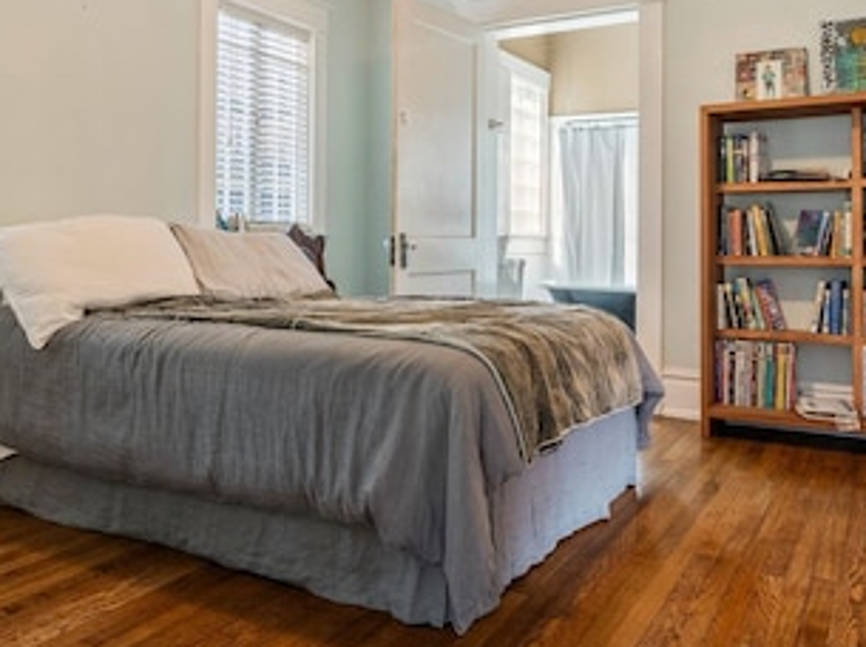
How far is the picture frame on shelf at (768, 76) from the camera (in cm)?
396.9
